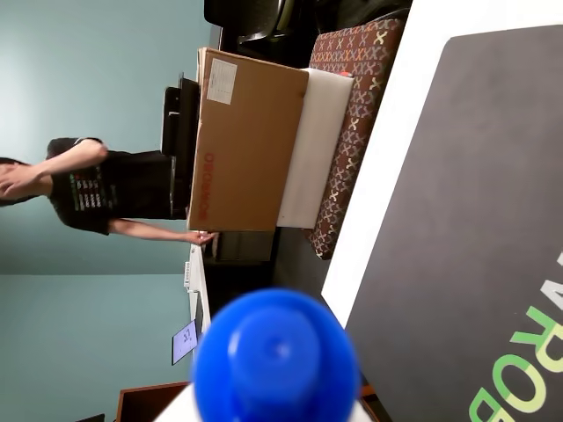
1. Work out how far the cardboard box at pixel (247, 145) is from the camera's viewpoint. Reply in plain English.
The estimated depth of the cardboard box at pixel (247, 145) from the camera is 69.8 cm.
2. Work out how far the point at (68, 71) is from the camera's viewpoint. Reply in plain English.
The estimated depth of the point at (68, 71) from the camera is 216.7 cm.
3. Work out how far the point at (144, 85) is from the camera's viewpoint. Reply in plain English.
The estimated depth of the point at (144, 85) from the camera is 233.0 cm.
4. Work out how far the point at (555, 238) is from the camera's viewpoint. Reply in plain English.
The estimated depth of the point at (555, 238) from the camera is 21.0 cm.
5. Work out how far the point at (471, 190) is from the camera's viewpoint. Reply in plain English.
The estimated depth of the point at (471, 190) from the camera is 27.3 cm.
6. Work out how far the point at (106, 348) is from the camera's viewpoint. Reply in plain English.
The estimated depth of the point at (106, 348) from the camera is 232.1 cm.
